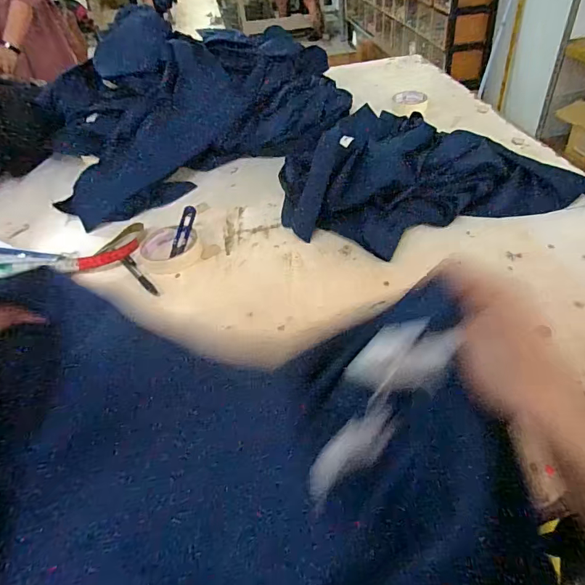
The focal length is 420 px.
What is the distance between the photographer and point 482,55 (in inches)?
77.92

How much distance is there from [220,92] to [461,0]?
171.2 cm

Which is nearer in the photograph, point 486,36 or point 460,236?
point 460,236

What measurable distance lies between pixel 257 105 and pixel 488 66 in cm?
169.7

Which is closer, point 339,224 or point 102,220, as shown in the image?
point 339,224

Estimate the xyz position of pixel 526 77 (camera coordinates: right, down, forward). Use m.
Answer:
(1.066, -0.984, 1.701)

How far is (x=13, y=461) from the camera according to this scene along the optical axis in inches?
11.35

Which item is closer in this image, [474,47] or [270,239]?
[270,239]

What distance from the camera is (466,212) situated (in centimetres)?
63.4

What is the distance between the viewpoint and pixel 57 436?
0.989ft

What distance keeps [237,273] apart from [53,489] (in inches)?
14.33

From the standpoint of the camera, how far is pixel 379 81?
101.6 centimetres

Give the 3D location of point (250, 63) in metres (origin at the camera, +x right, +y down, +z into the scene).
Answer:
(-0.087, -0.506, 0.899)

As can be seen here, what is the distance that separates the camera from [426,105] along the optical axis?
898 millimetres

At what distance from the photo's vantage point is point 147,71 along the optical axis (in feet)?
2.646

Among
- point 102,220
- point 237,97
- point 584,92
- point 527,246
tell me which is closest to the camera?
point 527,246

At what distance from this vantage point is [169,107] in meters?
0.796

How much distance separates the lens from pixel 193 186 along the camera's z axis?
0.802 m

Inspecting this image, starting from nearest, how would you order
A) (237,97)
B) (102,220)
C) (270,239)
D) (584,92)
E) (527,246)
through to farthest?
(527,246), (270,239), (102,220), (237,97), (584,92)

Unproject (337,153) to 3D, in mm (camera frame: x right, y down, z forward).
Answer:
(72, -216, 624)

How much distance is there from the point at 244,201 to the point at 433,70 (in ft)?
2.256

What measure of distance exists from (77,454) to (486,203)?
609 millimetres

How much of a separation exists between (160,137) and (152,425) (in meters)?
0.609
